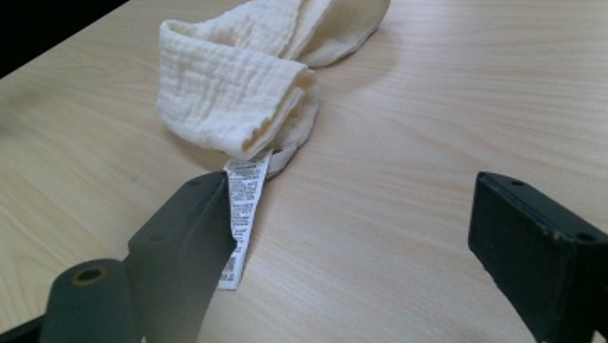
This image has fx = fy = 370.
**Question:** Report the depth value at the label at column 243, row 214. Tell me briefly.
**Answer:** Approximately 19.7 cm.

**Question:** How far apart are the cloth at column 248, row 78 and the label at column 243, row 214 in real space, point to point? Tell me briefly.
**Answer:** It comes to 8.7 cm.

**Question:** Need depth of the surface at column 263, row 103 from the camera. Tell me briefly.
**Answer:** I'd estimate 21.9 cm.

**Question:** Estimate the distance from the camera to the surface at column 10, row 78. Tell me briefly.
**Answer:** Approximately 50.3 cm.

**Question:** How far does the cloth at column 248, row 78 lie from the point of view of this shot? Tell me briefly.
**Answer:** Around 22.8 cm.

**Question:** By what amount is the surface at column 362, row 49 deeper than the surface at column 250, row 59? Tell me briefly.
**Answer:** Depth difference is 5.8 cm.

